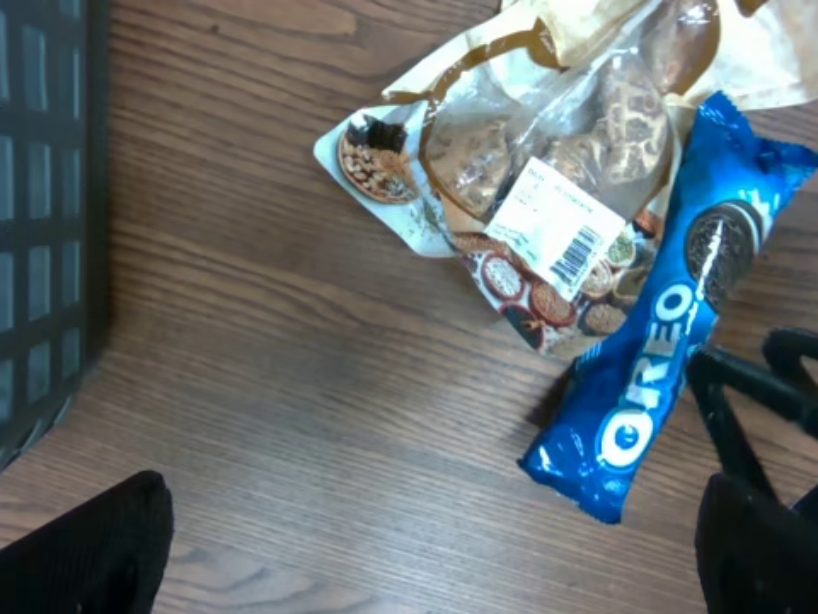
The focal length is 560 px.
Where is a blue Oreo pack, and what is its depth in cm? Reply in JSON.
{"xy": [743, 171], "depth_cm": 22.8}
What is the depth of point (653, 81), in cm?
23.0
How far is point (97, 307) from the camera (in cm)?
25.9
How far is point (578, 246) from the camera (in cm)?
22.4
